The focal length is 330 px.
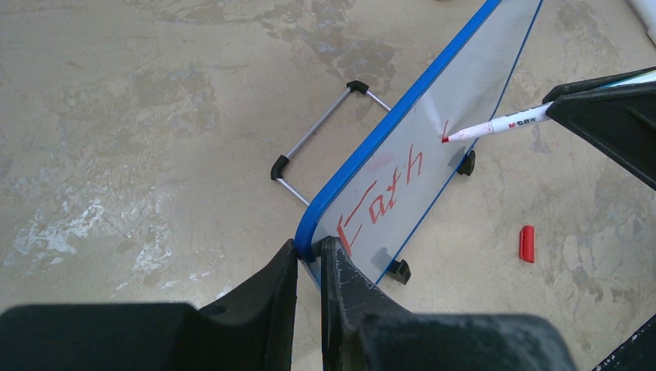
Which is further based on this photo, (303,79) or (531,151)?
(531,151)

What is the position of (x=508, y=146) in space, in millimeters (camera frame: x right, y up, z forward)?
(220, 53, 414)

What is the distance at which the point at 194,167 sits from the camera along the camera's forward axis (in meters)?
0.315

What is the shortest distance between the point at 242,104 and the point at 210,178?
86 millimetres

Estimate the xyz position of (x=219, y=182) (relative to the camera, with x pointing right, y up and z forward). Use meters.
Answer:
(-0.109, 0.005, 0.317)

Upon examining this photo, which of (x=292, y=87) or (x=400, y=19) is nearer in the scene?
(x=292, y=87)

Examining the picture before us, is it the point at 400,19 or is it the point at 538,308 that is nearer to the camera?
the point at 538,308

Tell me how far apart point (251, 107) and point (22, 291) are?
0.246m

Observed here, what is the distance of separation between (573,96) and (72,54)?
1.351 feet

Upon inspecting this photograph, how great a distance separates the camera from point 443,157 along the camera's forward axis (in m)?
0.262

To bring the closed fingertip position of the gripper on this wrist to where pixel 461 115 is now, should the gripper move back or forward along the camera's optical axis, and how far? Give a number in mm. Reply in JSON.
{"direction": "forward", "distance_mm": 91}

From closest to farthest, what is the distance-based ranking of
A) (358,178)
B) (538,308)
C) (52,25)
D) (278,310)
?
1. (278,310)
2. (358,178)
3. (52,25)
4. (538,308)

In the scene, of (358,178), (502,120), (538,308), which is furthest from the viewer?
(538,308)

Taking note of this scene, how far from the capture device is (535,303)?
366mm

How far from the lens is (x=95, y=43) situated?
0.322 meters

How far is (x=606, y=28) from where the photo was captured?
20.58 inches

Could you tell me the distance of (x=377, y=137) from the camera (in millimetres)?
136

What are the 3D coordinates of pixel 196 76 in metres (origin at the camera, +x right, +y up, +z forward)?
(-0.141, 0.116, 0.339)

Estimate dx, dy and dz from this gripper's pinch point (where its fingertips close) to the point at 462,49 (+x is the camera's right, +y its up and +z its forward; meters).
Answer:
(0.072, 0.094, 0.017)

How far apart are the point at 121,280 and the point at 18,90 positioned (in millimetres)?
196

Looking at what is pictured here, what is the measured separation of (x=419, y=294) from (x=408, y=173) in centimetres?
18.3

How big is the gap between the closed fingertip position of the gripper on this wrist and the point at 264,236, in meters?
0.177

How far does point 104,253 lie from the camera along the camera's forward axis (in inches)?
10.97

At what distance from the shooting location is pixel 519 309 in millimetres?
359

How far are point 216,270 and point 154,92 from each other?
0.608 feet

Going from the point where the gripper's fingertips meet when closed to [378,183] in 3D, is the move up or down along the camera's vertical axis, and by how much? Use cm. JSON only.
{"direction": "up", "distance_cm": 2.7}

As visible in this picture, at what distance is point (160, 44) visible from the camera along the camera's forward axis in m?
0.339
